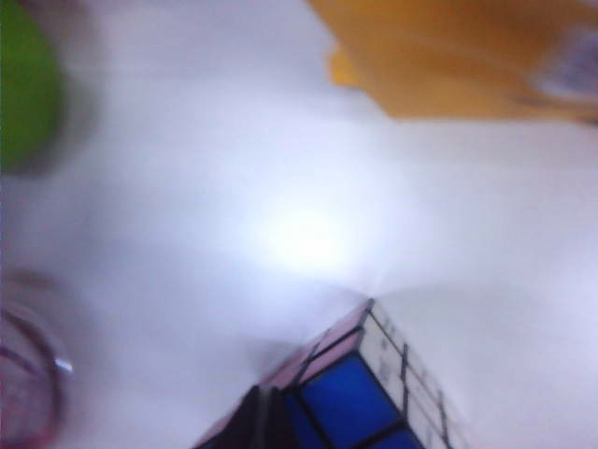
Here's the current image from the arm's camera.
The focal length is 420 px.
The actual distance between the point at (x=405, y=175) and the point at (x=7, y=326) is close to 6.8 in.
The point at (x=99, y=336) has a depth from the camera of 6.7 in.
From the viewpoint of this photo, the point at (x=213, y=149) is 6.1 in away.
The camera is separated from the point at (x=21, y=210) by 6.9 in.
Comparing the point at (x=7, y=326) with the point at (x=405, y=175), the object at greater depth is the point at (x=7, y=326).
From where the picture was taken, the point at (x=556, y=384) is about 5.3 in away.
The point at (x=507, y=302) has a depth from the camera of 5.3 in.
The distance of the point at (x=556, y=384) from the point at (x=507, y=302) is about 1.2 in.
